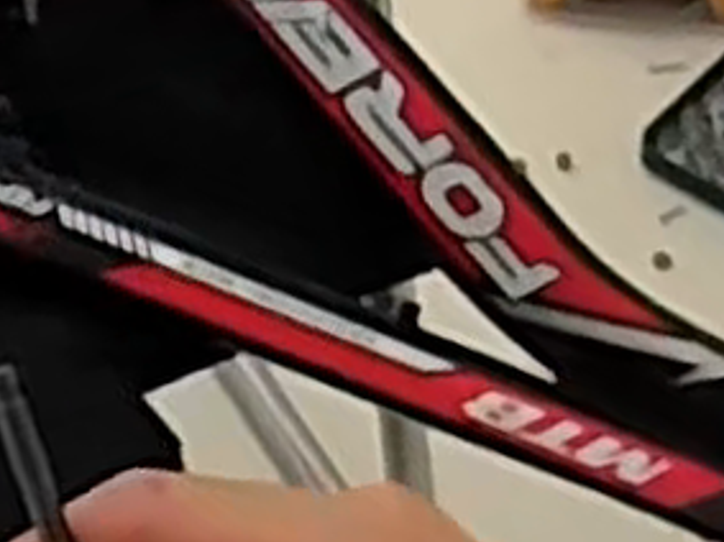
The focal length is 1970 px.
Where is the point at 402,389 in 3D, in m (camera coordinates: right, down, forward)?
(0.018, 0.052, 0.862)

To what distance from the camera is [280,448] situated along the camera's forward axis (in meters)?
1.34

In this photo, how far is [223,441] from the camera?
1.36 m

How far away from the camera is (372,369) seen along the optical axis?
0.86 metres

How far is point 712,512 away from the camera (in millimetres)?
867

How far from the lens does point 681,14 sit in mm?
1614

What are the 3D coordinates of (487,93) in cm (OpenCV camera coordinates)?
(10.0, -14.1, 155.3)

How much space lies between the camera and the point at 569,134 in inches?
60.76

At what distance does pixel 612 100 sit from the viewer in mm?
1548

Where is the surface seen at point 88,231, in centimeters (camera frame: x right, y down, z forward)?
(-11.7, -1.7, 84.5)

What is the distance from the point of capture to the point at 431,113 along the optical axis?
0.85m

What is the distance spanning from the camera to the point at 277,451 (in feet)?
4.39
